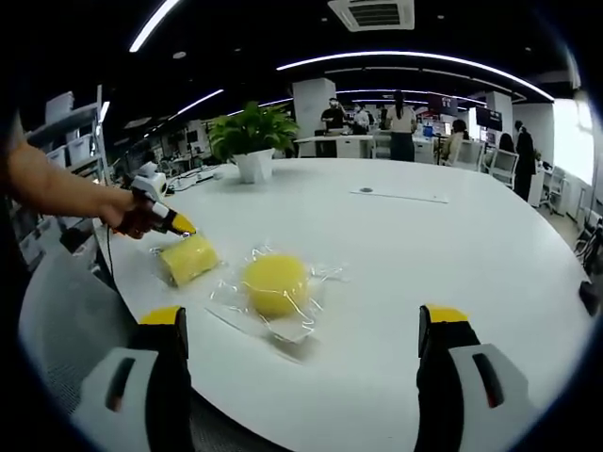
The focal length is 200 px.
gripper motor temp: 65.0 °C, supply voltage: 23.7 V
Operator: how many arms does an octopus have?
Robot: An octopus has eight arms.
Operator: depth of the square block near (x=188, y=258)
No need to be exact. Write numbers in words.
Robot: twenty-seven centimetres
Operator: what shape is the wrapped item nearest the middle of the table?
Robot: Round, like a disc
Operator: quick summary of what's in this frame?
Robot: A wide-angle view of an office with a big table holding a plant and a couple of plastic-wrapped items, a hand reaching in with a tool from the left, and people in the background.
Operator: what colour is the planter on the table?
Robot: The planter is white.
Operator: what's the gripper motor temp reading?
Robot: 65.0 °C
